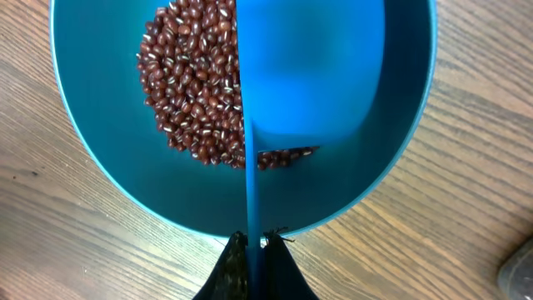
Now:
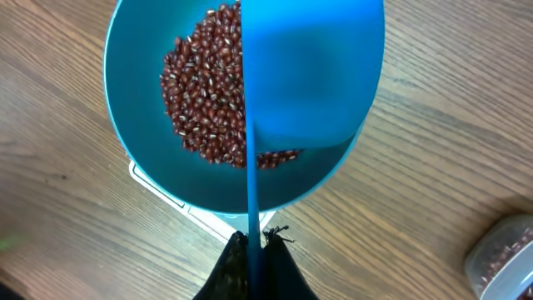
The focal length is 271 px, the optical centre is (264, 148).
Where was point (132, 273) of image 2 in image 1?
[120, 278]
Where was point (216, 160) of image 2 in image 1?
[212, 160]
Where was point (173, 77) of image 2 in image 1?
[153, 56]
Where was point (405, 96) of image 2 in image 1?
[443, 80]
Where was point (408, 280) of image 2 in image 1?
[430, 289]
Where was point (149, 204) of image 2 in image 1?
[135, 205]
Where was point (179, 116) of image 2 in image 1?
[164, 106]
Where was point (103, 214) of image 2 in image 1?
[83, 215]
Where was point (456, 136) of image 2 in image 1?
[501, 129]
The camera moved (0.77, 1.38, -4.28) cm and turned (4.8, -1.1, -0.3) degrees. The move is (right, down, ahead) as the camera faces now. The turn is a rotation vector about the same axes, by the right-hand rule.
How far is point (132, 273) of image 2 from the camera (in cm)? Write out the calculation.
In image 1: (120, 278)
Lens distortion: small
With the camera's turn undone = (120, 278) rotated by (-4.8, 1.1, 0.3) degrees = (120, 305)
Parallax in y = 305 - 273 = 32 px
Pixels from centre = 305 - 148 = 157 px
Depth = (focal length × move down - pixels from centre × move ahead) / parallax = (271 × 1.38 - 157 × (-4.28)) / 32 = (373.98 - (-671.96)) / 32 = 1045.94 / 32 = 32.7 cm
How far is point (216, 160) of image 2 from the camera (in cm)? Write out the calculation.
In image 1: (212, 160)
Lens distortion: small
With the camera's turn undone = (212, 160) rotated by (-4.8, 1.1, 0.3) degrees = (217, 183)
Parallax in y = 183 - 160 = 23 px
Pixels from centre = 183 - 148 = 35 px
Depth = (focal length × move down - pixels from centre × move ahead) / parallax = (271 × 1.38 - 35 × (-4.28)) / 23 = (373.98 - (-149.8)) / 23 = 523.78 / 23 = 22.8 cm
